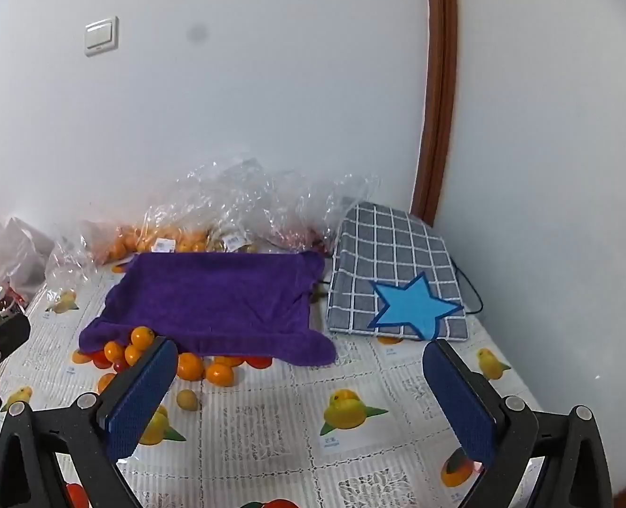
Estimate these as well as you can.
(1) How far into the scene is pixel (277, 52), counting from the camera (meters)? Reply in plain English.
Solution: Along the camera's viewing axis, pixel (277, 52) is 0.513m out.
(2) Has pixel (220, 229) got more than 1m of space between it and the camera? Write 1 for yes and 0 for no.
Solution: 0
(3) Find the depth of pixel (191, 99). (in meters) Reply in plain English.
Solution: Pixel (191, 99) sits 0.526m from the camera.
